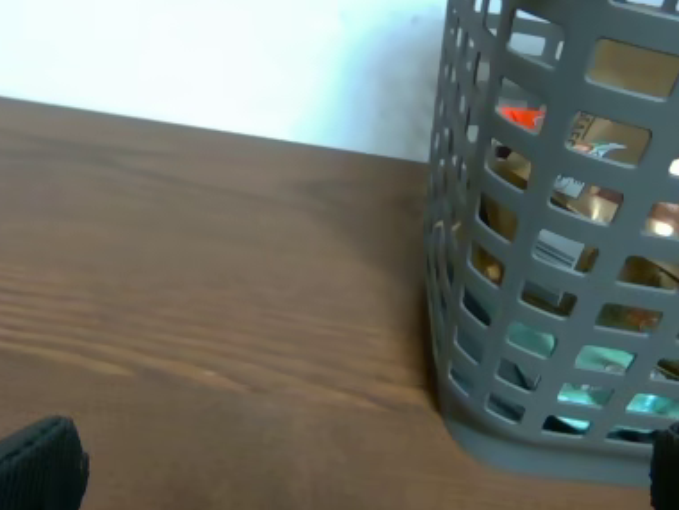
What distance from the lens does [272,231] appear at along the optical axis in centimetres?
46.2

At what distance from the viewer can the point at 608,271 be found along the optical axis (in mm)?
203

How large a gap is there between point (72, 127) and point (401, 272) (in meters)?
0.359

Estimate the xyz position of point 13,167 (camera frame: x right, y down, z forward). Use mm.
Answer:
(-270, -73, 492)

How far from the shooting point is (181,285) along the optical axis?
15.40 inches

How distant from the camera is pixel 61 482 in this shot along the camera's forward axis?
9.3 centimetres

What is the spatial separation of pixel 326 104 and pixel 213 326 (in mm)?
316

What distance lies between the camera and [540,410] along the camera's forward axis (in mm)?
255

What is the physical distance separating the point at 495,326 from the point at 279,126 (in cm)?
42.7

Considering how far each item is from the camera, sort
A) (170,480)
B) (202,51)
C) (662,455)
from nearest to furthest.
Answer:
1. (662,455)
2. (170,480)
3. (202,51)

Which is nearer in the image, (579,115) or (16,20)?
(579,115)

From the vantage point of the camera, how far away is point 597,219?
197 mm

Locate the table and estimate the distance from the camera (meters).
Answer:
(152, 265), 0.406 meters

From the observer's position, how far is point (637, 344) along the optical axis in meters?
0.222

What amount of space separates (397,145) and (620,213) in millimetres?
441

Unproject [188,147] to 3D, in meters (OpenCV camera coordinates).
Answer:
(-0.146, -0.105, 0.573)

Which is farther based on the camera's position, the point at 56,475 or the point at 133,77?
the point at 133,77

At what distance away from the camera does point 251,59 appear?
581mm
